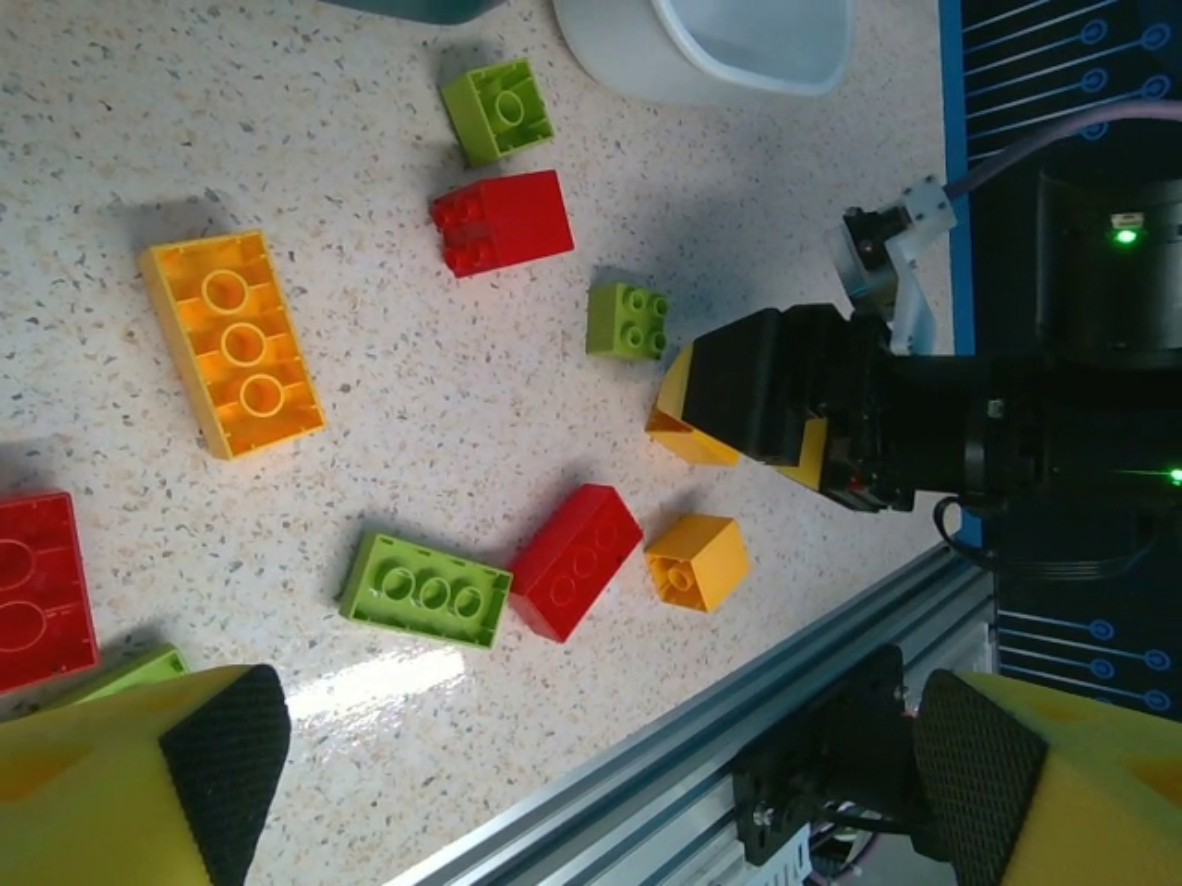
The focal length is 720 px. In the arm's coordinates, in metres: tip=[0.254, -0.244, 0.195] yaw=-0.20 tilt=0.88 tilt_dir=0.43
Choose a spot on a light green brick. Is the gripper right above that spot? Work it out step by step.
Light green brick: pixel (494, 102)
Going straight down, the gripper lands at: (199, 548)
Offset right in the picture ≈ 0.095 m
Offset up in the picture ≈ 0.164 m
Picture right, in the arm's axes = (cos(yaw), sin(yaw)) = (cos(-0.20), sin(-0.20)) = (0.980, -0.199)
Picture up, in the arm's axes = (-sin(yaw), cos(yaw)) = (0.199, 0.980)
Move = offset right × picture right + offset up × picture up = 0.095 × (0.980, -0.199) + 0.164 × (0.199, 0.980) = (0.126, 0.142) m
New position = tip + move = (0.254, -0.244) + (0.126, 0.142) = (0.380, -0.102) m
Distance to move = √(0.126² + 0.142²) = 0.190 m
Lined up (within 0.02 m)? 0.190 ≥ 0.02, so no
